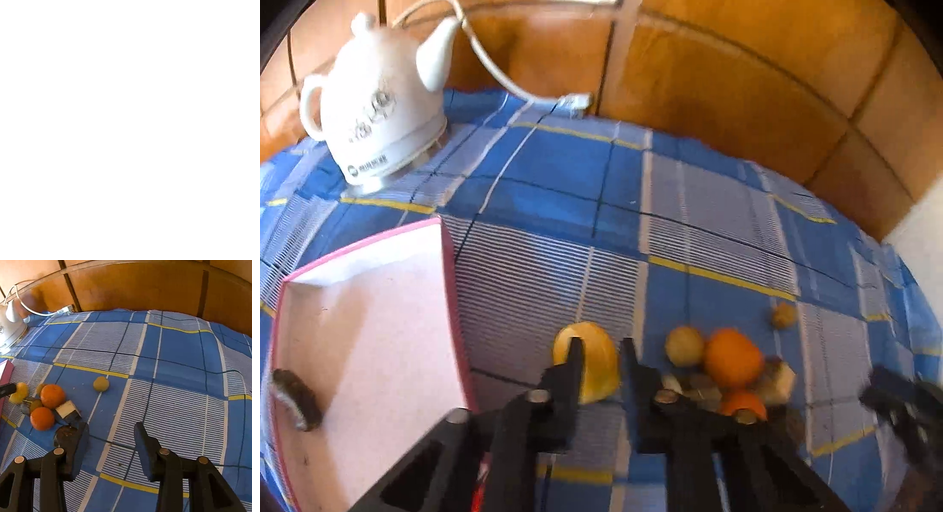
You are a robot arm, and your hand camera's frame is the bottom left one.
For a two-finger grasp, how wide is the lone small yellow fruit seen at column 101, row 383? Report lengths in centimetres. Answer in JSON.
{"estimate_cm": 2.6}
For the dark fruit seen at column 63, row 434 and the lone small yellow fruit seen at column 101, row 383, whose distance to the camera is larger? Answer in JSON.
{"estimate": "lone small yellow fruit"}
